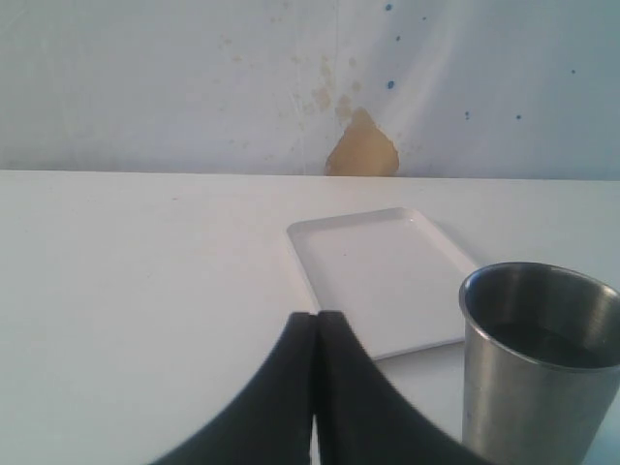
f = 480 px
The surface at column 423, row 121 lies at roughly 73 cm from the camera.
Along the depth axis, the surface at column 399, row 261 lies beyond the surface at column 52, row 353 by 12 cm.
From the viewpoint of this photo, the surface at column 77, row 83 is 72 cm away.
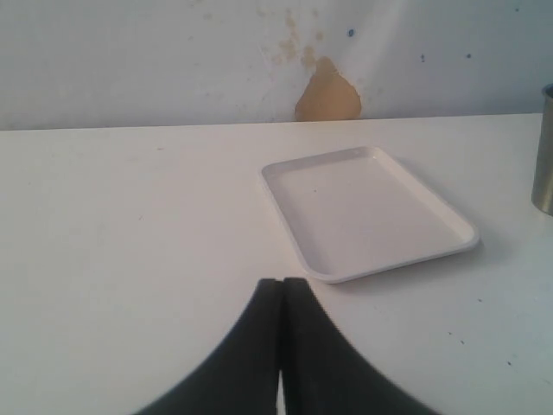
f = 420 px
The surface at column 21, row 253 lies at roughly 46 cm from the camera.
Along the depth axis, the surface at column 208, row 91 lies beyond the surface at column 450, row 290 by 34 cm.
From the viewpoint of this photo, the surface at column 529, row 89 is 71 cm away.
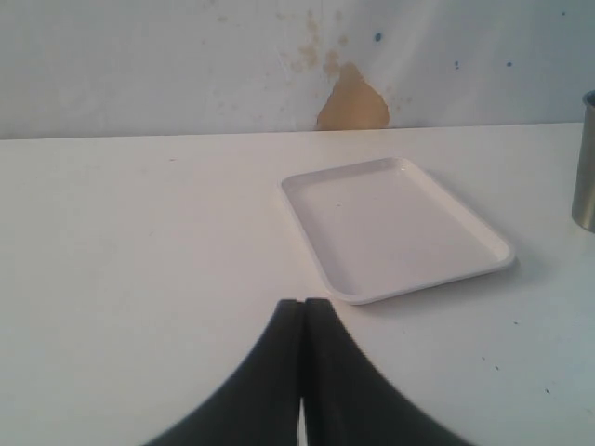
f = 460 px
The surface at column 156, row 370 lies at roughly 35 cm from the camera.
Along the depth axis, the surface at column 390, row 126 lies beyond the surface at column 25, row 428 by 44 cm.
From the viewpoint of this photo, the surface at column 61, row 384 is 34 cm away.
